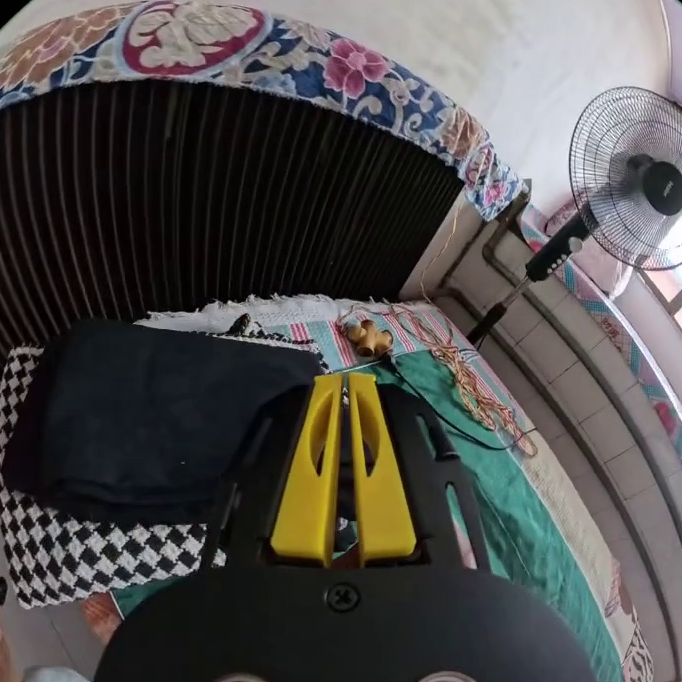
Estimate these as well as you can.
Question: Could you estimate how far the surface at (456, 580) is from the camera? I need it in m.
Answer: Roughly 0.039 meters from the viewpoint.

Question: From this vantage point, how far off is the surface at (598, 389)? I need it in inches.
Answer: Roughly 30.0 inches.

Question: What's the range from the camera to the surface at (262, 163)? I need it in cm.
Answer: It's roughly 38.6 centimeters from the lens.

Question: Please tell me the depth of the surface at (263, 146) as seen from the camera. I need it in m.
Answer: It's roughly 0.366 meters from the lens.

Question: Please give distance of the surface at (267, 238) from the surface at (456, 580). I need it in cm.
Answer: I'd say 53.5 centimeters.

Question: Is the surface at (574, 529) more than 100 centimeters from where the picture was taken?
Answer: No

